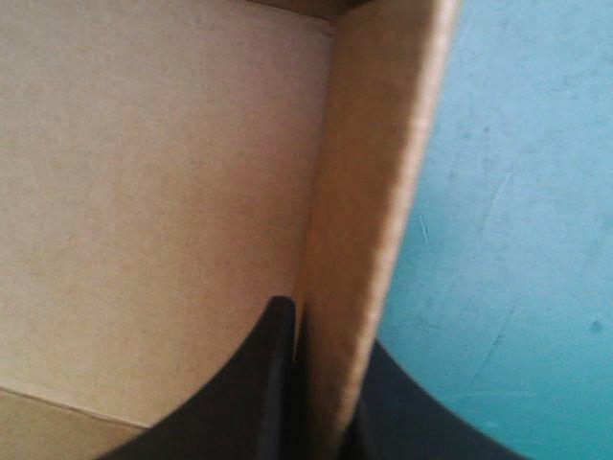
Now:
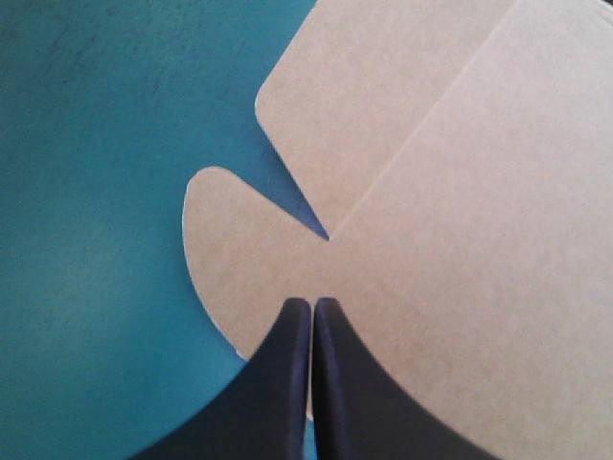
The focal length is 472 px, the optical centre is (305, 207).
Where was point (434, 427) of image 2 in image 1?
on the gripper
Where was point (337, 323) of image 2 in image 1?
on the gripper
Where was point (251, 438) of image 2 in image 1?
on the gripper
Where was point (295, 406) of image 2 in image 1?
on the gripper
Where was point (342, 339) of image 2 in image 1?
on the gripper
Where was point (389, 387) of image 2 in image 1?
on the gripper
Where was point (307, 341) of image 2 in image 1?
on the gripper
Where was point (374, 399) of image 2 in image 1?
on the gripper
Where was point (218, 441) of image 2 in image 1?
on the gripper
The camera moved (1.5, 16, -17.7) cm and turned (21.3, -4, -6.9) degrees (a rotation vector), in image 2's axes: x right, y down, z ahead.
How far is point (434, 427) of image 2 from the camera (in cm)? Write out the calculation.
In image 1: it moves with the camera, so can't triangulate
Depth ≈ 6.8 cm
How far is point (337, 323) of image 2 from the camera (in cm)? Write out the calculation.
In image 1: it moves with the camera, so can't triangulate
Depth ≈ 10.4 cm
